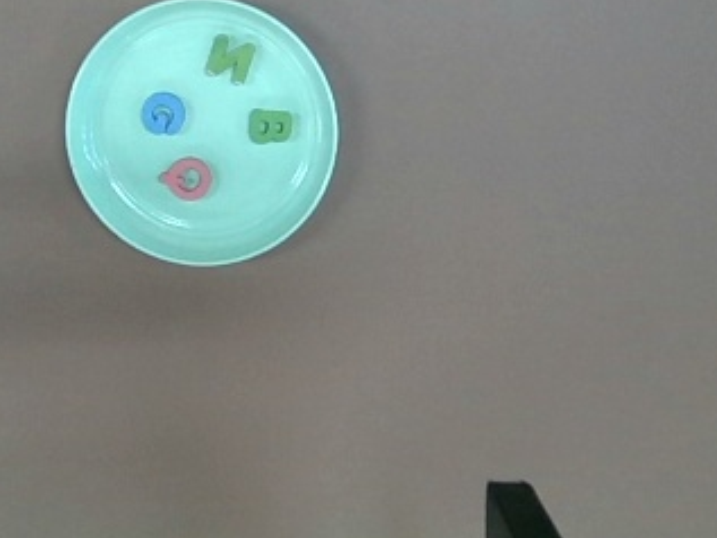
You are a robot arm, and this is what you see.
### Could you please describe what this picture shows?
A pale green round plate holding green, blue and pinkish-red letter shapes sits on a plain brownish-grey surface, with a dark object at the bottom edge.

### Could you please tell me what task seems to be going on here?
Possibly handling toy letters

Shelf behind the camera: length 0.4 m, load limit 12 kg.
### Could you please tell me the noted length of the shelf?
The shelf's noted length is 0.4 m.

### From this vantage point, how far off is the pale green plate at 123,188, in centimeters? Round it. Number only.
65

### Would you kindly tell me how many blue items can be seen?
There is one blue item.

